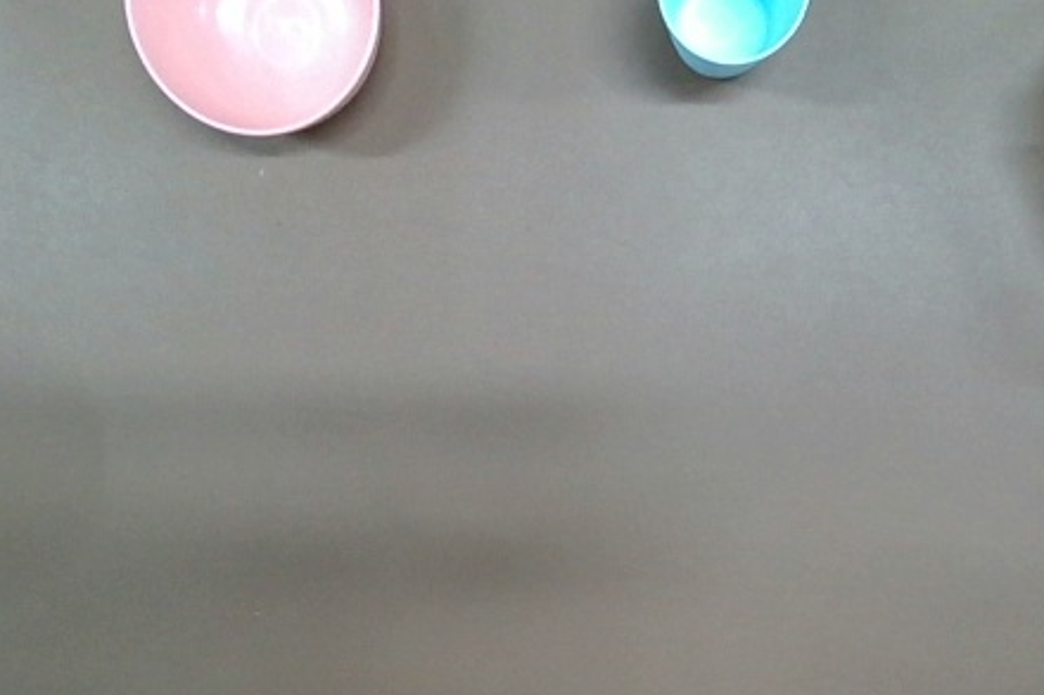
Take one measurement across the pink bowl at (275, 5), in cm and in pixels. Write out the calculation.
True size ≈ 13.2 cm
Edge pixels: (126, 5), (378, 5)
Apparent size = 378 − 126 = 252 px
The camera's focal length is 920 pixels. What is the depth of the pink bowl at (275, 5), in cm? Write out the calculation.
Depth = focal length × true size / apparent size = 920 × 13.2 / 252 = 48.2 cm
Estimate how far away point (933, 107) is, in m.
0.536
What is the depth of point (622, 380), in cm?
56.6
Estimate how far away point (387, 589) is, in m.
0.591
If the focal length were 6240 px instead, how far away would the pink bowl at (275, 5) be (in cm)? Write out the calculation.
Depth = focal length × true size / apparent size = 6240 × 13.2 / 252 = 326.9 cm
